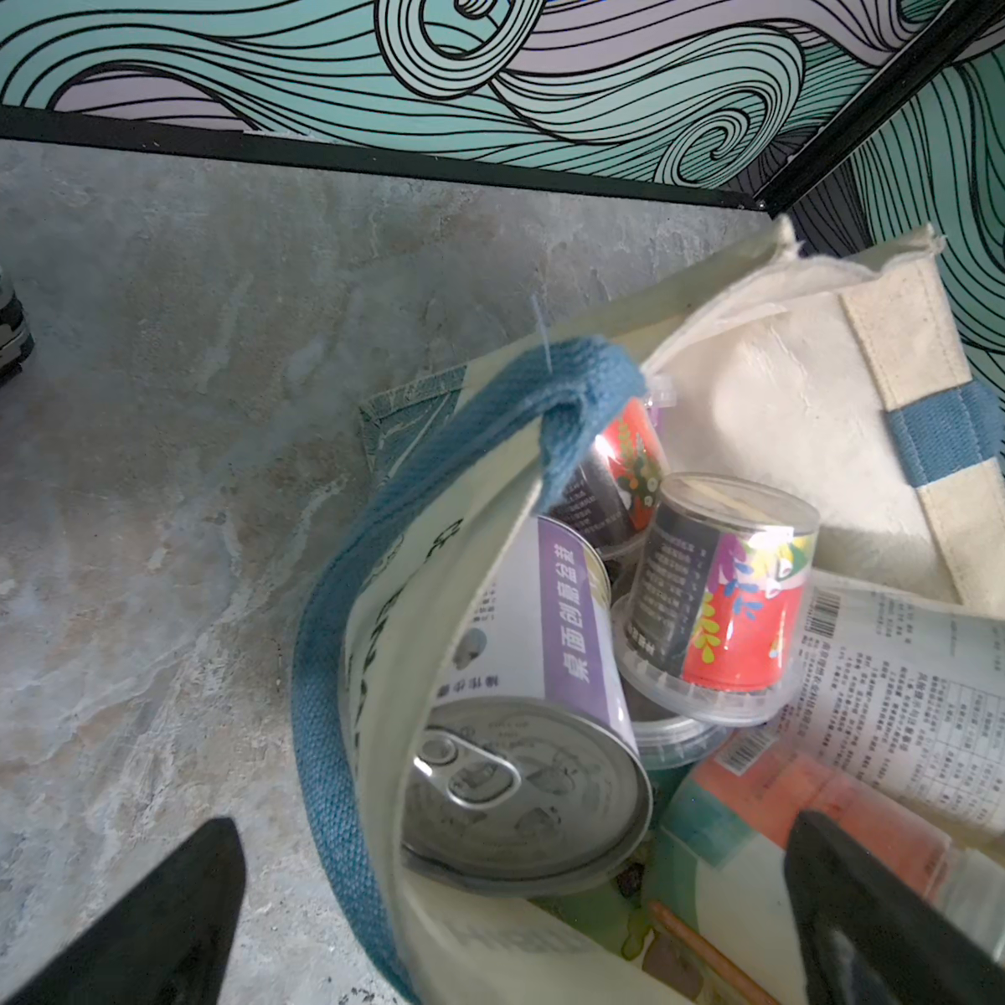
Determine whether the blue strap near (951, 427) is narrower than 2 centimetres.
No
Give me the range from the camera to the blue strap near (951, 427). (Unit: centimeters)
Around 25.4 centimetres
